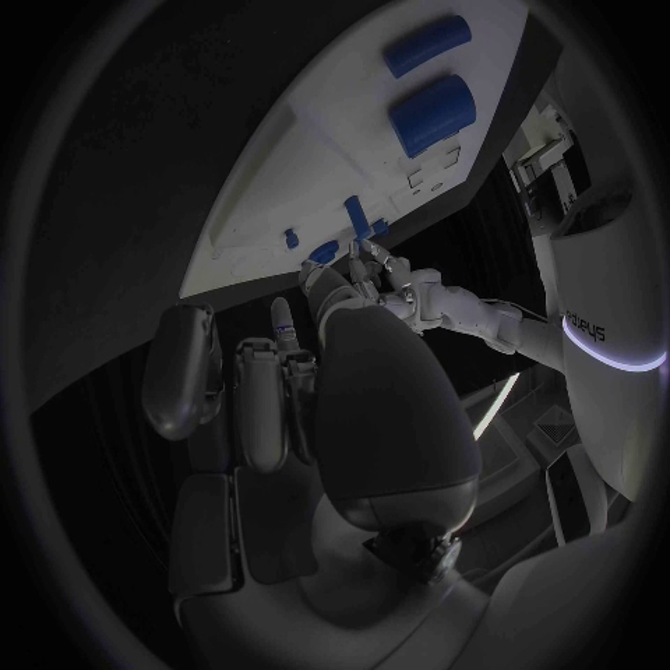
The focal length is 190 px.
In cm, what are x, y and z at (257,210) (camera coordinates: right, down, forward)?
(-5.3, -7.4, 12.1)

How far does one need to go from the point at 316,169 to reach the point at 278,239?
0.273 ft

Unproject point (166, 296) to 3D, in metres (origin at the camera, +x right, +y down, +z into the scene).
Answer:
(-0.193, -0.036, 0.171)

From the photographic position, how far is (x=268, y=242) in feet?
0.577

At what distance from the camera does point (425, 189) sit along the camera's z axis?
245mm

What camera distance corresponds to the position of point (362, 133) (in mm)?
114

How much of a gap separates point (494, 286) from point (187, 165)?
5.075ft

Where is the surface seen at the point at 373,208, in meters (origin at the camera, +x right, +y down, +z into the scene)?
(0.066, -0.153, 0.258)

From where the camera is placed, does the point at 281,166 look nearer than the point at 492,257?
Yes

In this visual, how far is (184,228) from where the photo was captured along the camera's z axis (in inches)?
4.47

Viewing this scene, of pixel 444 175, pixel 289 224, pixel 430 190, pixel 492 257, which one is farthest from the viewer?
pixel 492 257

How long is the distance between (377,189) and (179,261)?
23.4 centimetres

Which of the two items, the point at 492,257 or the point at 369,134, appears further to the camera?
the point at 492,257

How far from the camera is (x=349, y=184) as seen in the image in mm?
152

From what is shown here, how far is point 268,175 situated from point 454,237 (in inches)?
53.75

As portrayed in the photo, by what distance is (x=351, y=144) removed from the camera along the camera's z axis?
0.122m

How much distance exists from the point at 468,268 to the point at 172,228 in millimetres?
1458

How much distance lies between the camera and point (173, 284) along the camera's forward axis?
6.38 inches

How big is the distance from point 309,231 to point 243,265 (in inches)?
3.62

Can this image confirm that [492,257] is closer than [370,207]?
No

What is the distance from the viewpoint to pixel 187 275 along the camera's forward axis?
16.1cm

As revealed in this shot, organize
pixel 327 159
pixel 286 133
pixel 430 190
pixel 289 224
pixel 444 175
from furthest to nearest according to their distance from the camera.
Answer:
pixel 430 190 → pixel 444 175 → pixel 289 224 → pixel 327 159 → pixel 286 133

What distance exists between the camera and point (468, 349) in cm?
112.3
